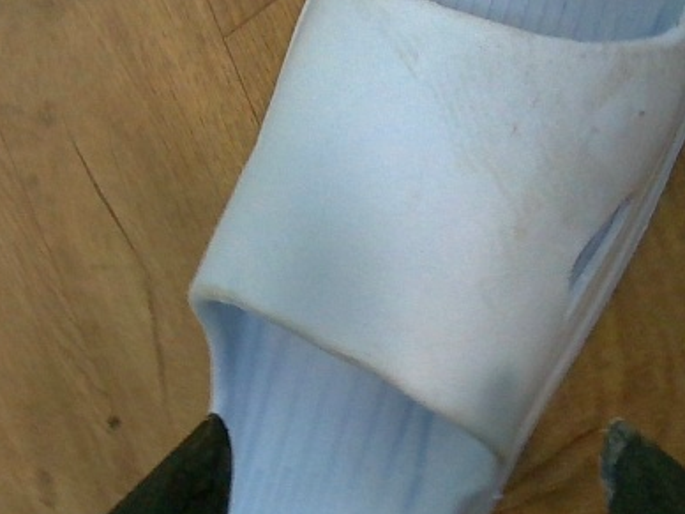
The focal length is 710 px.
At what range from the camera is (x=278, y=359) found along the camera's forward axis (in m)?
0.197

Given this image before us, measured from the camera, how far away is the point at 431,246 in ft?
0.456

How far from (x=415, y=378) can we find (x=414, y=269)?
2.2 centimetres

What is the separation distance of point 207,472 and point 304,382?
11.1cm

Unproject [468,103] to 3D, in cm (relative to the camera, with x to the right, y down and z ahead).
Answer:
(2.4, -3.0, 13.8)

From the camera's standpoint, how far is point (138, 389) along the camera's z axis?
249 millimetres

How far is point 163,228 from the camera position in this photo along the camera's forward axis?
0.768ft

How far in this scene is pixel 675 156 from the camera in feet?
0.512

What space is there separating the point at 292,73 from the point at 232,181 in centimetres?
6.3

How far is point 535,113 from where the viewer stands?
135 mm

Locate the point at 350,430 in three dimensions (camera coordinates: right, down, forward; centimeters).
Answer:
(0.2, 4.7, 19.0)

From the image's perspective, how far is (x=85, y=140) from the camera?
0.245m

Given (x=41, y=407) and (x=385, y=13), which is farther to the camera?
(x=41, y=407)

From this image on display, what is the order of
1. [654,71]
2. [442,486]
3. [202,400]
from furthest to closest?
1. [202,400]
2. [442,486]
3. [654,71]

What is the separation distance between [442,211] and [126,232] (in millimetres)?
140

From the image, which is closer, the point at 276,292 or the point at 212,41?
the point at 276,292

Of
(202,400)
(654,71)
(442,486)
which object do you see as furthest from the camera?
(202,400)

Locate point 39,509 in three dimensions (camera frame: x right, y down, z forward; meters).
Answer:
(-0.125, 0.104, 0.285)

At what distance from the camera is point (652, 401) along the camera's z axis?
169 mm

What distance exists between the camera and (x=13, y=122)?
260mm

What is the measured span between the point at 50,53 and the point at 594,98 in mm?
191

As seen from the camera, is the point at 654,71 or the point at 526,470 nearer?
the point at 654,71

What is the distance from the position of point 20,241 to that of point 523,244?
20.5 centimetres
